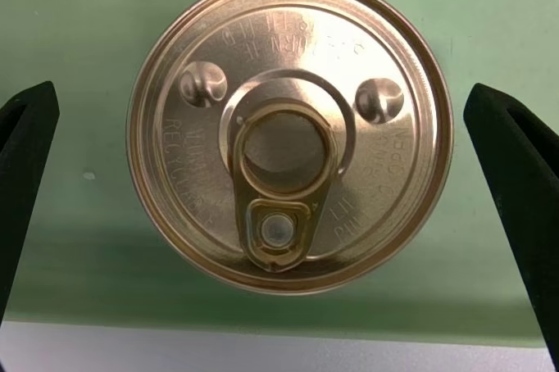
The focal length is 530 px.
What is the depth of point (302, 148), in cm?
11.1
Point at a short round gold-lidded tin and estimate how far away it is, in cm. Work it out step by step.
Location: (291, 114)
Edge pixels: (147, 210), (432, 55)
Span in the image = √((432 − 147)² + (210 − 55)²) = 324 px
Actual span ≈ 6.7 cm
Depth = focal length × actual span ÷ span in the image = 530 × 6.7 ÷ 324 = 11.0 cm
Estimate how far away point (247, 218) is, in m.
0.111
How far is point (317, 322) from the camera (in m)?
0.149
